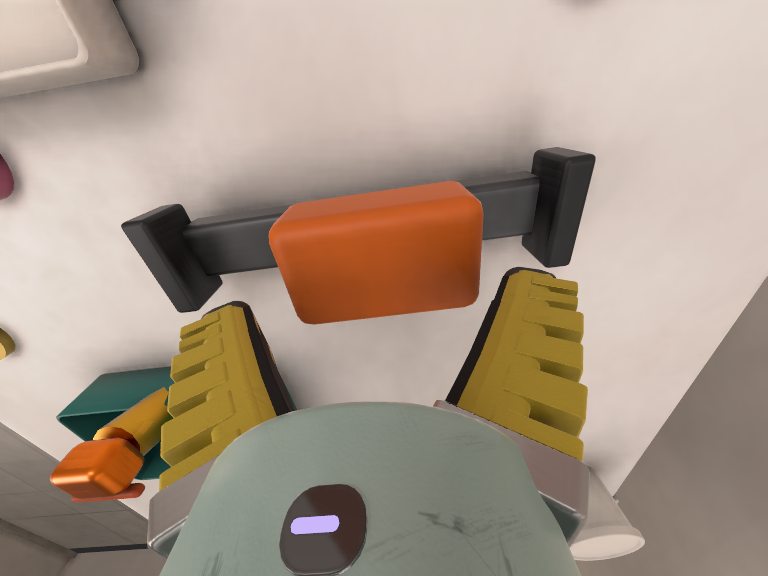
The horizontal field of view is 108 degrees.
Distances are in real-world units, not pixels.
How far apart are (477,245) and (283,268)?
0.275 ft

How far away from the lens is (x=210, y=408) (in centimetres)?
6.8

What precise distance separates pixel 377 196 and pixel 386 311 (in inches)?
2.12

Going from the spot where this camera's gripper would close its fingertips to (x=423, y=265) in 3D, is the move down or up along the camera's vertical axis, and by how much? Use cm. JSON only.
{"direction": "up", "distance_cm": 2.3}

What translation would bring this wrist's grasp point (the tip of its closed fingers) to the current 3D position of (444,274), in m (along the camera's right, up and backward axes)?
(0.029, 0.019, -0.005)

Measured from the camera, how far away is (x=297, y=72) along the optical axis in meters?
0.153

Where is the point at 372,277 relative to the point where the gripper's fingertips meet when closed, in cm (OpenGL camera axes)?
(-0.2, 1.8, -0.5)

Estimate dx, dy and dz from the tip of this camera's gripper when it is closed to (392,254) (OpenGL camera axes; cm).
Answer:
(0.6, 2.7, 0.1)

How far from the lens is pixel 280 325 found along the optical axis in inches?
9.82

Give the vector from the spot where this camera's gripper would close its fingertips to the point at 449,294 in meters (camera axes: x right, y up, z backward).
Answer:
(0.033, 0.010, -0.011)

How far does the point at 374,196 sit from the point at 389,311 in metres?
0.054

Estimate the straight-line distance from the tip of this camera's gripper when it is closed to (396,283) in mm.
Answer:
19

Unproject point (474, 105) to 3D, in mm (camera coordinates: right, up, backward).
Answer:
(53, 106, -162)

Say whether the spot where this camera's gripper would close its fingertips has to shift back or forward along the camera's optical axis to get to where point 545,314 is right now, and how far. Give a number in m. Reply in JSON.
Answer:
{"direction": "back", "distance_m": 0.037}

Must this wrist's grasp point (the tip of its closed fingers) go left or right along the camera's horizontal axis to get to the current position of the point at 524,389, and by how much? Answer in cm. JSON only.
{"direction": "right", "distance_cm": 3.4}

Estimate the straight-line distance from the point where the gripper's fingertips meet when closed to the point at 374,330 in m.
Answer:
0.139

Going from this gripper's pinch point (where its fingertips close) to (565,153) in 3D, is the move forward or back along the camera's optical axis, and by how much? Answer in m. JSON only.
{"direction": "forward", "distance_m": 0.021}

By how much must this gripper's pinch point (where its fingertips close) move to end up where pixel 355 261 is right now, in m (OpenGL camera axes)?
(-0.009, 0.024, -0.001)

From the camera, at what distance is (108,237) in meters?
0.203

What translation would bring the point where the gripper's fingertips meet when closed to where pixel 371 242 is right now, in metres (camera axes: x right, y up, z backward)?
(-0.002, 0.032, 0.004)
